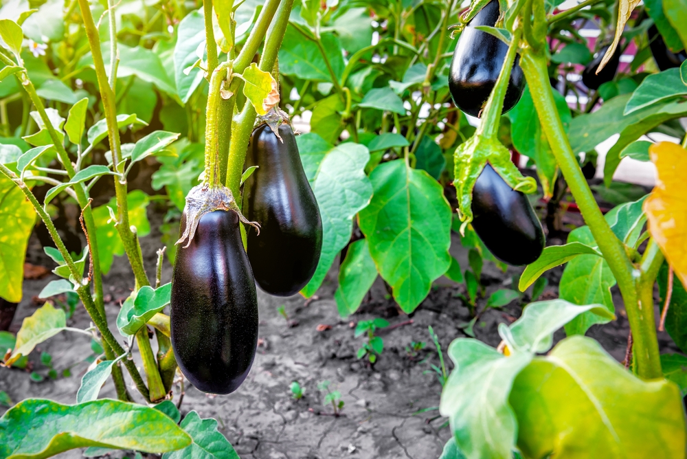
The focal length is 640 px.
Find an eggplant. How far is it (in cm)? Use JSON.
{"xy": [214, 305], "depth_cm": 59.9}
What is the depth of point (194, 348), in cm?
61.3
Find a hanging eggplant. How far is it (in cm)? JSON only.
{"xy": [281, 214], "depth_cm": 68.9}
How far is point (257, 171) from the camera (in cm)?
70.5
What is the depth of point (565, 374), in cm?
47.7
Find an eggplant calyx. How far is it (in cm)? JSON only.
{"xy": [475, 167], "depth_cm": 62.2}
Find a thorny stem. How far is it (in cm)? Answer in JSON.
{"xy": [594, 217], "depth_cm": 64.1}
